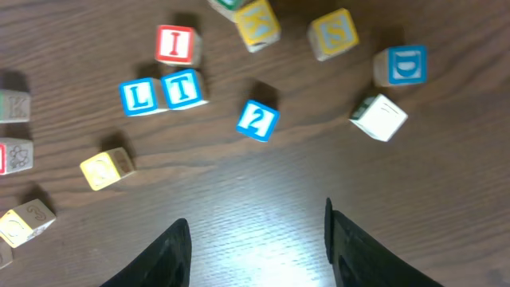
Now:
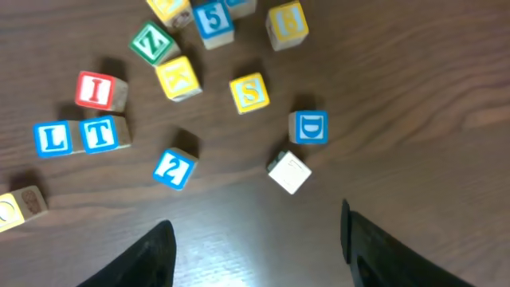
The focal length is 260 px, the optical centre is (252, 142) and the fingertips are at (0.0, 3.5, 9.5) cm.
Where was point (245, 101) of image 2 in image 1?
[330, 41]
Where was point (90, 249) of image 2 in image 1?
[175, 208]
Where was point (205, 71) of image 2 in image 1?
[282, 16]
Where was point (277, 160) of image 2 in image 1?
[366, 106]
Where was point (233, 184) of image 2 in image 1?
[315, 136]
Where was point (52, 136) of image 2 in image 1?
[137, 94]
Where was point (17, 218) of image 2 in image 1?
[113, 176]
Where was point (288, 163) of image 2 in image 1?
[381, 108]
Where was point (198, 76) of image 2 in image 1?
[277, 20]
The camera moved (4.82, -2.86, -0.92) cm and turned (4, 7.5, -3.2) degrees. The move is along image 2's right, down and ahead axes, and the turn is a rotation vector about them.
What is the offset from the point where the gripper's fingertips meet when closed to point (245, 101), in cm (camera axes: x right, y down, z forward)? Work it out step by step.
In image 1: (330, 41)
Lens distortion: small
Without the rotation = (330, 41) rotated by (-4, -7.5, 3.2) degrees = (297, 67)
Parallax in x = 297 - 245 = 52 px
Pixels from centre = 297 - 252 = 45 px
Depth = (focal length * move right - pixels from centre * move ahead) / parallax = (260 * 4.82 - 45 * (-0.92)) / 52 = (1253.2 - (-41.4)) / 52 = 1294.6 / 52 = 24.9 cm
Right of the camera = (x - centre x) * depth / focal length = (245 - 252) * 24.9 / 260 = -0.7 cm
Down from the camera = (y - centre y) * depth / focal length = (101 - 142) * 24.9 / 260 = -3.9 cm
From the fingertips = (right, down, depth) - fingertips = (-0.7, -3.9, 24.9) - (0.0, 3.5, 9.5) = (-0.7, -7.4, 15.4) cm
Between the fingers? no
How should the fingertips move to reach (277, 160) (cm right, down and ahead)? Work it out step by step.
In image 1: (366, 106)
Lens distortion: small
Without the rotation = (366, 106) rotated by (-4, -7.5, 3.2) degrees = (328, 131)
Parallax in x = 328 - 277 = 51 px
Pixels from centre = 328 - 252 = 76 px
Depth = (focal length * move right - pixels from centre * move ahead) / parallax = (260 * 4.82 - 76 * (-0.92)) / 51 = (1253.2 - (-69.92)) / 51 = 1323.12 / 51 = 25.9 cm
Right of the camera = (x - centre x) * depth / focal length = (277 - 252) * 25.9 / 260 = 2.5 cm
Down from the camera = (y - centre y) * depth / focal length = (160 - 142) * 25.9 / 260 = 1.8 cm
From the fingertips = (right, down, depth) - fingertips = (2.5, 1.8, 25.9) - (0.0, 3.5, 9.5) = (2.5, -1.7, 16.4) cm
Between the fingers? no
